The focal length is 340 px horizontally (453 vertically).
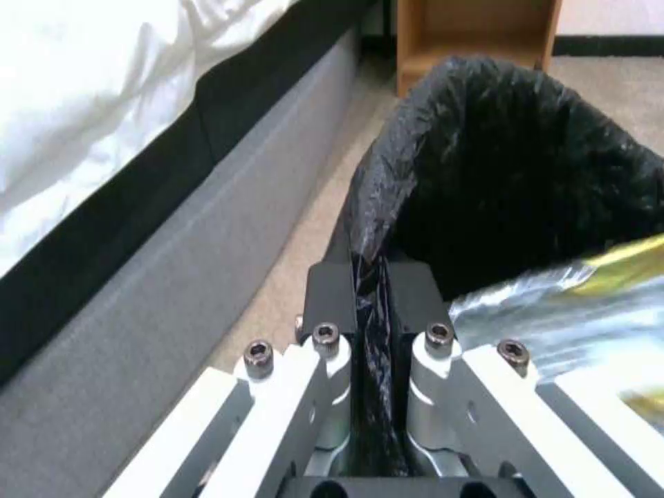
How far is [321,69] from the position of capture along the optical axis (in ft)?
2.54

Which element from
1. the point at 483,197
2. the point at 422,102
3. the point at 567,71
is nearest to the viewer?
the point at 422,102

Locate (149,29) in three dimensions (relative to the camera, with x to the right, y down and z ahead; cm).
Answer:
(-18.1, -16.3, 32.6)

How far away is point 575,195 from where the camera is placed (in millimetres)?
195

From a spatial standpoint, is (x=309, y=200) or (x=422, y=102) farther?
(x=309, y=200)

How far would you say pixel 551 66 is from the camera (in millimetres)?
1070

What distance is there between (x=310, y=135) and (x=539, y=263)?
0.60 meters

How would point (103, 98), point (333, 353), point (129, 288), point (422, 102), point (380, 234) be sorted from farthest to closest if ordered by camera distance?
point (129, 288)
point (103, 98)
point (422, 102)
point (380, 234)
point (333, 353)

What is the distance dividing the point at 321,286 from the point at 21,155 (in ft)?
0.94

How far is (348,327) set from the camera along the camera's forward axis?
9.6 centimetres

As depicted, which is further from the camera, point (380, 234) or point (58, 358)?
point (58, 358)

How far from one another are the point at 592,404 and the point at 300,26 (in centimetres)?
69.3

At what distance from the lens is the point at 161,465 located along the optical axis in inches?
2.55

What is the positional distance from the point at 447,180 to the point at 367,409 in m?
0.10

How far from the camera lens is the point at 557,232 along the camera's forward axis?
20.4 centimetres

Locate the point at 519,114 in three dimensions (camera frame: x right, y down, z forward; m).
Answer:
(0.095, -0.053, 0.174)

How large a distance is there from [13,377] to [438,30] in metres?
1.30

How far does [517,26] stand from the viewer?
108.4cm

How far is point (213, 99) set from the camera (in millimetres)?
482

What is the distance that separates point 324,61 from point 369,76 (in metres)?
0.44

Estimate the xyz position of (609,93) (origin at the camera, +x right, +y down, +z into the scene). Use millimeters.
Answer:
(749, -326, 919)

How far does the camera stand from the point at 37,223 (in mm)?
281

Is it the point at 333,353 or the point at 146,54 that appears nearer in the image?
the point at 333,353
